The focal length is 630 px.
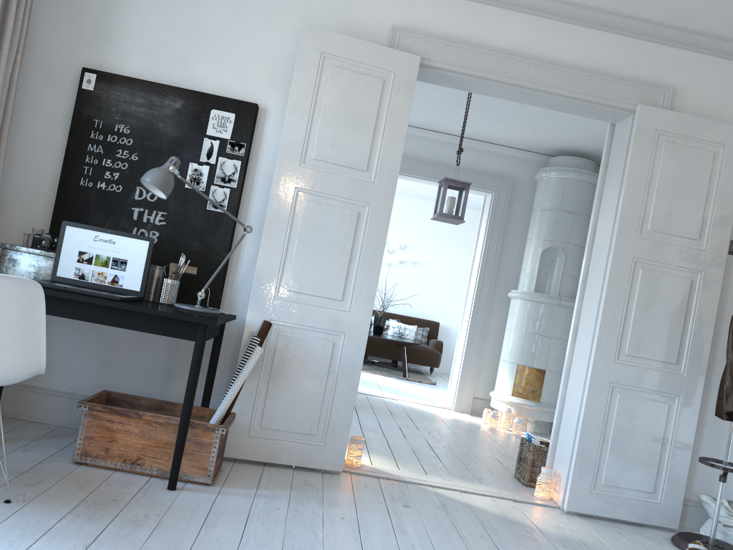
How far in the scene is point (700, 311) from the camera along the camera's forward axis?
3.61 metres

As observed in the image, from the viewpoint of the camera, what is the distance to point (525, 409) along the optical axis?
608 centimetres

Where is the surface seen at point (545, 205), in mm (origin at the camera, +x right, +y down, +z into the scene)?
(1776, -807, 6286)

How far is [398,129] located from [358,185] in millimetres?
390

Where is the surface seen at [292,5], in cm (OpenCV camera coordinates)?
(-41, -157, 354)

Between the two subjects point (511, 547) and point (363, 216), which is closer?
point (511, 547)

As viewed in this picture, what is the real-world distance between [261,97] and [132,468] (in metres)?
2.04

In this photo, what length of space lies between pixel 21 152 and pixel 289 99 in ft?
4.86

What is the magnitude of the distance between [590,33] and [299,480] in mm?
2973

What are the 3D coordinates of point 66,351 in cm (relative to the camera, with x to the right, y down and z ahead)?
(-162, 35, 343)

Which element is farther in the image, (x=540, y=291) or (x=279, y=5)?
(x=540, y=291)

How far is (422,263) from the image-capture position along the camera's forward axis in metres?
10.7

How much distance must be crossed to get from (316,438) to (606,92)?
2.55m

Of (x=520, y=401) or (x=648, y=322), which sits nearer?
(x=648, y=322)

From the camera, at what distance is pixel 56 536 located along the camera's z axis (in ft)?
6.94

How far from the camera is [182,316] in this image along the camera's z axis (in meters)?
2.72

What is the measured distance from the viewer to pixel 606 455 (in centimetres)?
357

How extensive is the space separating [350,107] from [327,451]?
1.86 metres

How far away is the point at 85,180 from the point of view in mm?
3391

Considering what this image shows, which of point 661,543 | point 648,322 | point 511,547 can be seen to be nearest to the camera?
point 511,547

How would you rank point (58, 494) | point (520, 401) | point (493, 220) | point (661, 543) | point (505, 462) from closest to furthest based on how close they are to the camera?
point (58, 494) < point (661, 543) < point (505, 462) < point (520, 401) < point (493, 220)

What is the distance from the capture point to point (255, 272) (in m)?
3.34

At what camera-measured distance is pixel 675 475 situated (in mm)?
3594
